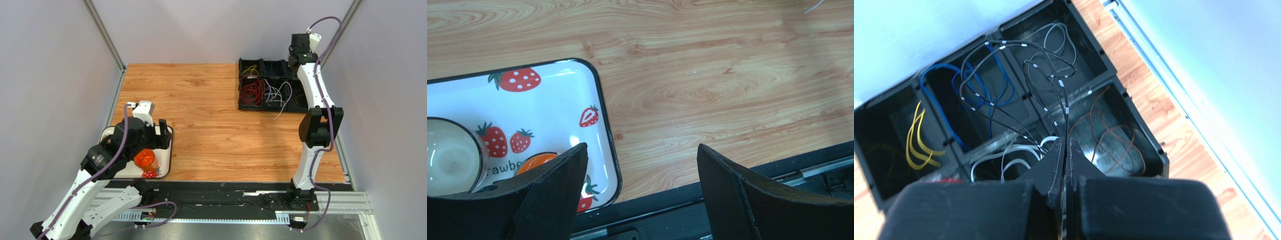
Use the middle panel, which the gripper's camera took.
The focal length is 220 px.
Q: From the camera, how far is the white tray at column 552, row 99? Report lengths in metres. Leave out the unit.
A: 0.379
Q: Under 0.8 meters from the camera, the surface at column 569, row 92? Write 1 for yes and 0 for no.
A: 1
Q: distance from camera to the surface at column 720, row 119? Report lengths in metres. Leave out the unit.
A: 0.435
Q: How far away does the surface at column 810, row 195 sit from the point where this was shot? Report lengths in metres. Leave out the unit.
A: 0.069
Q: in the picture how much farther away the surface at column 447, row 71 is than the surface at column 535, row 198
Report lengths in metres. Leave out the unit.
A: 0.281
